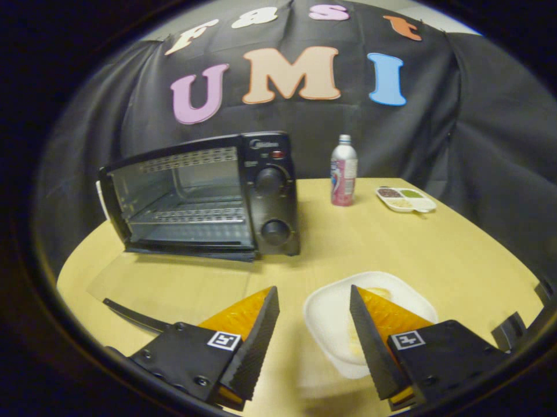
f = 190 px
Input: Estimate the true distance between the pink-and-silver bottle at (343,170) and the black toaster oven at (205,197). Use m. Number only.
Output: 0.358
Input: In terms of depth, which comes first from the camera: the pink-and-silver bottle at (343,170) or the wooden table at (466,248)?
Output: wooden table
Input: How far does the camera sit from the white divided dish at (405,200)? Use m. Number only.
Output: 0.435
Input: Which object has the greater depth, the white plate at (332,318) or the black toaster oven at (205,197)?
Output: black toaster oven
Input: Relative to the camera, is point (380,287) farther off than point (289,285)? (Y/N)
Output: N
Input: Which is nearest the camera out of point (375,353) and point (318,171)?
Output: point (375,353)
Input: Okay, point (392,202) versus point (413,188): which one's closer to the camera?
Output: point (392,202)
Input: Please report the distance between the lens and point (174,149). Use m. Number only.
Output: 0.204
